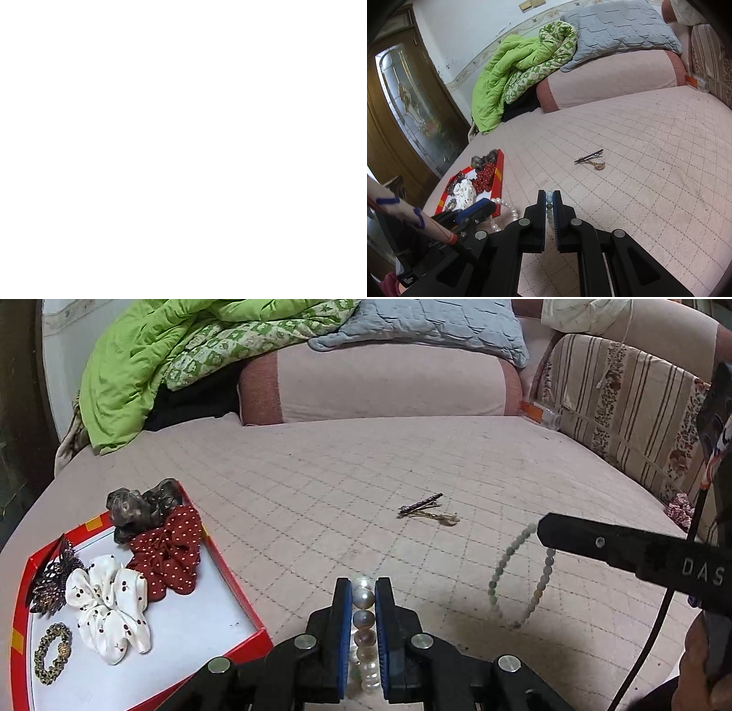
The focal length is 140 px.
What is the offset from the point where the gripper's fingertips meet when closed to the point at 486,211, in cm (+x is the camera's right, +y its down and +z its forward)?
(-8.2, 3.6, 3.7)

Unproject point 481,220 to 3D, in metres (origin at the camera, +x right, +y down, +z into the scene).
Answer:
(-0.085, 0.081, 0.154)

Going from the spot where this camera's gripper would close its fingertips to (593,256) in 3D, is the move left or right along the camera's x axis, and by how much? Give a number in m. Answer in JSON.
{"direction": "right", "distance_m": 0.020}

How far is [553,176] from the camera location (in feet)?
0.984

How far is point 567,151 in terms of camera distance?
351mm

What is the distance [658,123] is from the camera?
0.879 ft

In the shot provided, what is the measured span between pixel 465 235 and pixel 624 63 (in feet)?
2.341

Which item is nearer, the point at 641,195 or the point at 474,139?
the point at 641,195

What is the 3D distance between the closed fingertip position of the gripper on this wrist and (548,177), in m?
0.176

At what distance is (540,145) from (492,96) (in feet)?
1.681

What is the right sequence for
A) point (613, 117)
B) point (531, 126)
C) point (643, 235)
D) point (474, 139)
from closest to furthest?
point (643, 235) < point (613, 117) < point (531, 126) < point (474, 139)

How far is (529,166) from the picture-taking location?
1.196 ft

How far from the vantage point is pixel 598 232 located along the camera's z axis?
7.1 cm

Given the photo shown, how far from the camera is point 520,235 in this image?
0.067m

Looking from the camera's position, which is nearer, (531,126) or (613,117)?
(613,117)

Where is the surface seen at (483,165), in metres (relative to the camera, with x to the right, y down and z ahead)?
(-0.185, 0.022, 0.377)

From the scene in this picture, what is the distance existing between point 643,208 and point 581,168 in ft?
0.496

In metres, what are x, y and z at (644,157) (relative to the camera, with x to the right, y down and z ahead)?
(0.189, 0.000, 0.225)

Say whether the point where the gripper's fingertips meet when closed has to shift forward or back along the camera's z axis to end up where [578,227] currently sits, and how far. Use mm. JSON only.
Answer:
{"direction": "back", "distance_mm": 59}

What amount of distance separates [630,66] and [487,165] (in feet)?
2.165

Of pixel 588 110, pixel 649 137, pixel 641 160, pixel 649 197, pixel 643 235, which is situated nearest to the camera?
pixel 643 235

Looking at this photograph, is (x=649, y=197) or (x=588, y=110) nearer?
(x=649, y=197)

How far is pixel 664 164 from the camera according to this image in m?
0.190

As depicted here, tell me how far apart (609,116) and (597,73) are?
0.847ft

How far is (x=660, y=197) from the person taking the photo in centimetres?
15.6

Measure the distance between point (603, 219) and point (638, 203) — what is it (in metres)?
0.058

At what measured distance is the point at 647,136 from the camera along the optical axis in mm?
259
